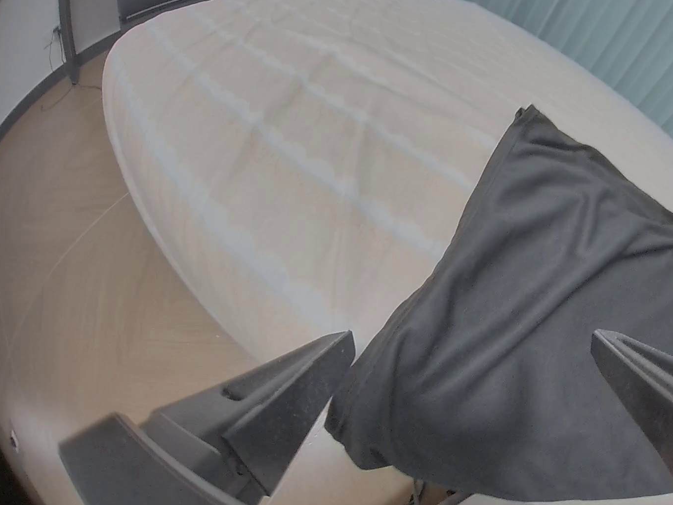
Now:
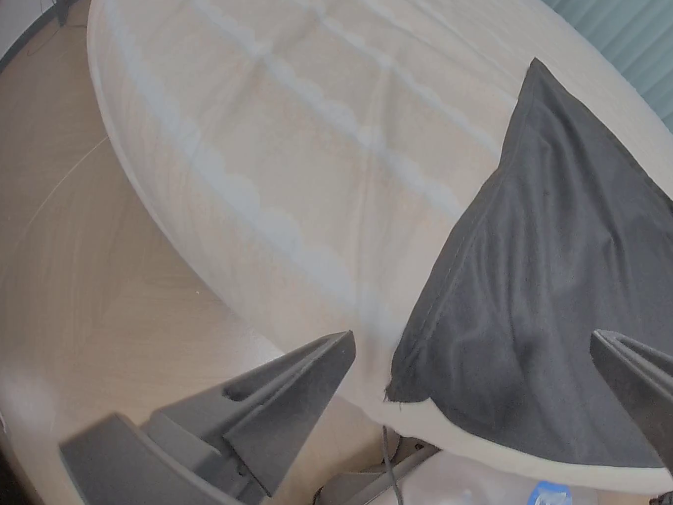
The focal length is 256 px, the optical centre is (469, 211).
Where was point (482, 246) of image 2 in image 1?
[447, 274]
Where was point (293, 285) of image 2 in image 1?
[282, 312]
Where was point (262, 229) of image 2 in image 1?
[257, 268]
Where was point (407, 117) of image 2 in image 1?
[380, 165]
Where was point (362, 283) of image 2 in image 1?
[337, 310]
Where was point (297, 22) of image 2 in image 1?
[284, 90]
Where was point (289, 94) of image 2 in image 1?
[278, 156]
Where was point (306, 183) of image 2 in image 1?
[292, 229]
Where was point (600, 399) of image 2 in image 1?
[586, 417]
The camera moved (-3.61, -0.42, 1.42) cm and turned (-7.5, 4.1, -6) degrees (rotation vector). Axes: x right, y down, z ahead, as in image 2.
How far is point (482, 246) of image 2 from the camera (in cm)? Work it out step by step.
Match in image 1: (447, 274)
Lens distortion: small
Corrected for the turn = (447, 274) rotated by (7.5, -4.1, 6) degrees = (424, 236)
Shift in x = 424 - 482 = -58 px
Pixels from centre = 424 - 469 = -45 px
Depth = (focal length * move right - pixels from centre * move ahead) / shift = (256 * (-3.61) - (-45) * 1.42) / (-58) = (-924.16 - (-63.9)) / (-58) = -860.26 / (-58) = 14.8 cm
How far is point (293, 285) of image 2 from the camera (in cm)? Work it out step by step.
Match in image 1: (282, 312)
Lens distortion: too large to triangulate
Estimated depth ~ 10.0 cm
